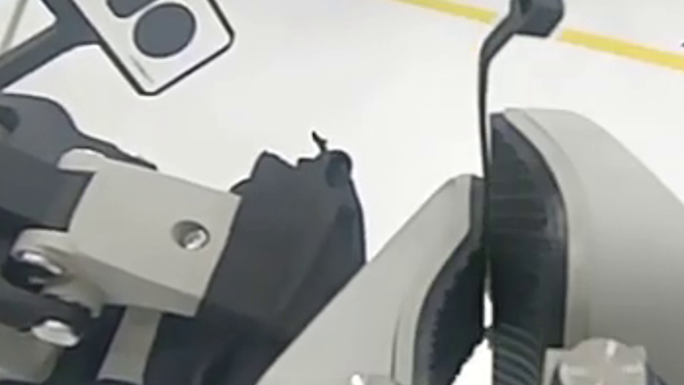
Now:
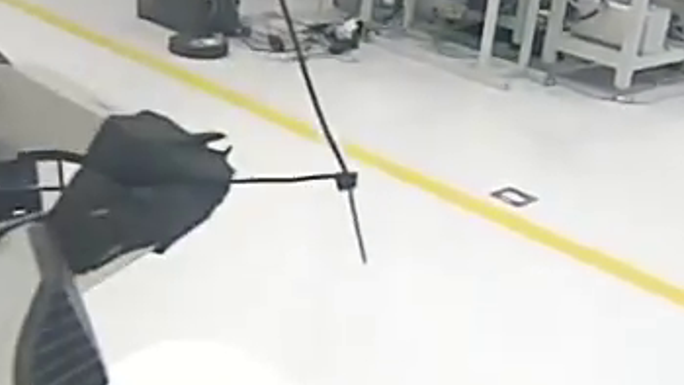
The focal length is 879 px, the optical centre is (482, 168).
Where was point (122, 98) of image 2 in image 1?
[311, 17]
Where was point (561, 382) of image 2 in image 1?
out of view
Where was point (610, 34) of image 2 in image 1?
out of view
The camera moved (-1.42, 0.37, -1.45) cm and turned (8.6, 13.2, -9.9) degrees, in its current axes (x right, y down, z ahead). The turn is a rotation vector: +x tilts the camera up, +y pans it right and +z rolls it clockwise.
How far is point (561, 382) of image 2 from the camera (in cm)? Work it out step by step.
Same point in image 1: out of view, so can't triangulate
Estimated depth ≈ 192.0 cm
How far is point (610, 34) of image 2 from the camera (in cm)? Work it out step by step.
Same point in image 1: out of view, so can't triangulate
Estimated depth ≈ 421.4 cm
